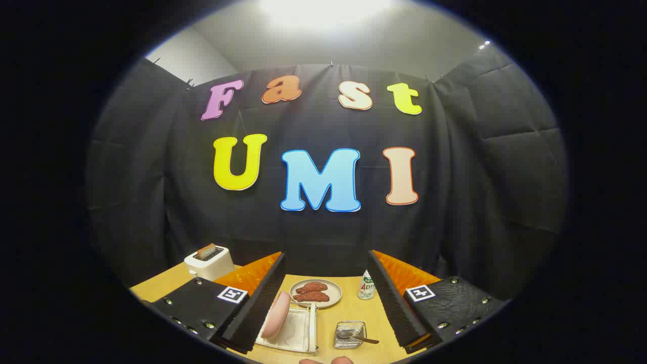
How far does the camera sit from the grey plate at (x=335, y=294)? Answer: 50.6 cm.
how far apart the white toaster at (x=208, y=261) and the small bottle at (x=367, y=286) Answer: 56.4 cm.
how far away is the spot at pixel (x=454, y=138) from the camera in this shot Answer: 63.3 cm.
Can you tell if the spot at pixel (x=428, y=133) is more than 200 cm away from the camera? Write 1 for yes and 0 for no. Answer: 0
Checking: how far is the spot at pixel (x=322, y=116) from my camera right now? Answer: 67.3 cm.
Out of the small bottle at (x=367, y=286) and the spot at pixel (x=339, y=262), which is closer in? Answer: The small bottle at (x=367, y=286).
